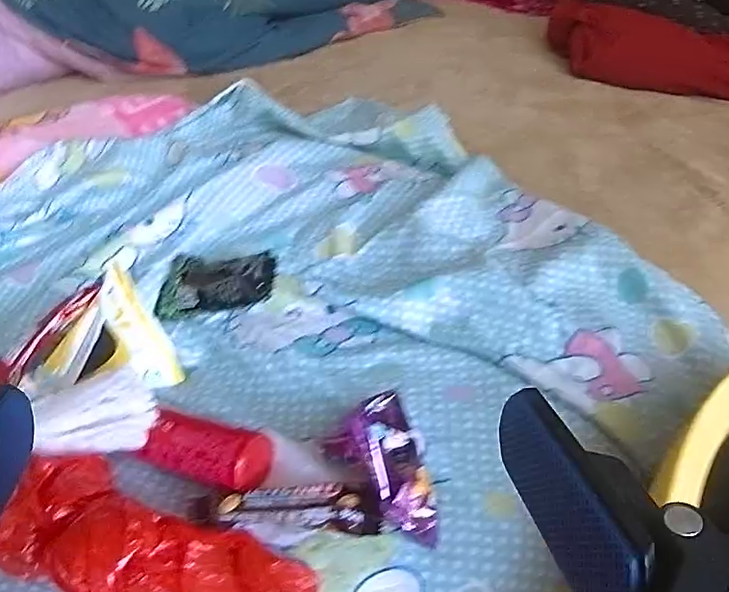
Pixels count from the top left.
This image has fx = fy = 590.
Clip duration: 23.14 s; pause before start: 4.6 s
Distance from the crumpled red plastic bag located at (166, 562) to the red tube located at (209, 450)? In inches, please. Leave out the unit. 2.3
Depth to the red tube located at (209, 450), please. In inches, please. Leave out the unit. 9.7
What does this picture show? Several wrappers and other small items lie on a light blue patterned cloth, with dark gripper jaws at the bottom and a tan surface behind.
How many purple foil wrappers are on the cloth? There is one purple foil wrapper.
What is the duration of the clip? 23.14 s
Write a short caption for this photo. A gripper reaches over colourful wrappers scattered on a patterned cloth.
